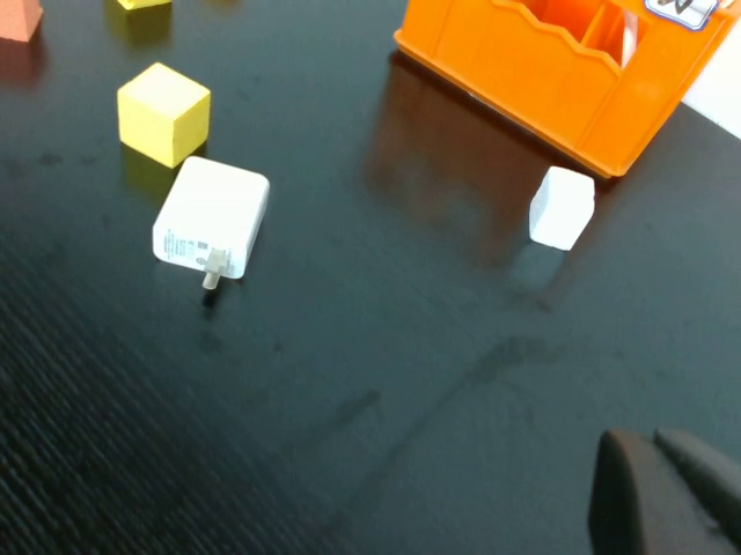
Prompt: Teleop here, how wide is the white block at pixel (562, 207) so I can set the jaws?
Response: Maybe 3.6 centimetres.

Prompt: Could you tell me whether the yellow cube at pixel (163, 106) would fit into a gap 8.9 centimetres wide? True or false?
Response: True

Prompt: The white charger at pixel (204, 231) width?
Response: 4.5 centimetres wide.

